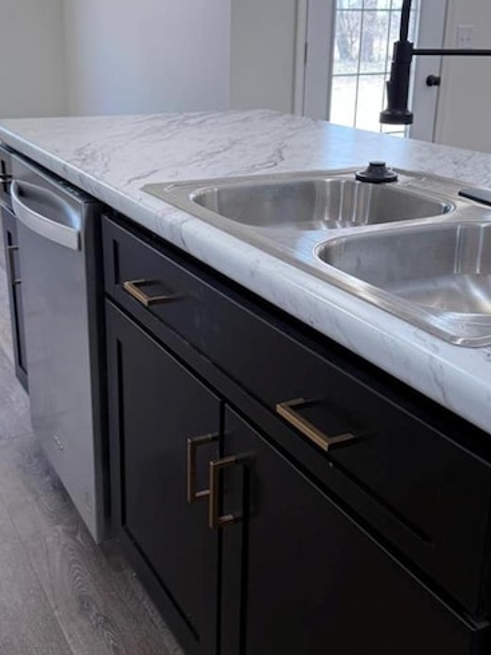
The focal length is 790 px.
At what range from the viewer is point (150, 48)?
4.80 metres

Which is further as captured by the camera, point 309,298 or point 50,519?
point 50,519

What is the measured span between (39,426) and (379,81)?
10.1ft

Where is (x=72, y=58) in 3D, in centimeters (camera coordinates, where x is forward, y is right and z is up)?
(623, -137, 214)

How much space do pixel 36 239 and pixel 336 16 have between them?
2845 millimetres

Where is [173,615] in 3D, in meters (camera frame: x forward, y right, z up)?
(1.55, -0.14, -0.55)

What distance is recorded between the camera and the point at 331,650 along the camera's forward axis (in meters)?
1.02

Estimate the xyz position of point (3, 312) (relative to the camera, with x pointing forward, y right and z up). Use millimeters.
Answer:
(3546, -1089, 67)

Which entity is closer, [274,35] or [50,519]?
[50,519]

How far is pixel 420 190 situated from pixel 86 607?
1.18 metres

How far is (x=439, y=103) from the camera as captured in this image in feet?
15.5

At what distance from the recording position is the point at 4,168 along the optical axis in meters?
2.27

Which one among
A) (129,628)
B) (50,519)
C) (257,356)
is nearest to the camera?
(257,356)

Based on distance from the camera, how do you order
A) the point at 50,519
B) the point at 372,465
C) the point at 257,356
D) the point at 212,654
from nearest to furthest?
the point at 372,465 → the point at 257,356 → the point at 212,654 → the point at 50,519

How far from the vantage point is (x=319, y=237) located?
46.4 inches

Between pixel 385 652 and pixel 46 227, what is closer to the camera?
pixel 385 652

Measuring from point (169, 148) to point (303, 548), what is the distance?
3.78 ft

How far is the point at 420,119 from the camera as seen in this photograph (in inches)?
185

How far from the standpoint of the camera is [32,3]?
6.18 meters

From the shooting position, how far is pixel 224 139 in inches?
81.9

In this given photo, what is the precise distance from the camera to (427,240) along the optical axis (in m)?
1.26

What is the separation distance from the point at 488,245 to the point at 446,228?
8cm

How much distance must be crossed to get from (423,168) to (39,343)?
1.06 meters
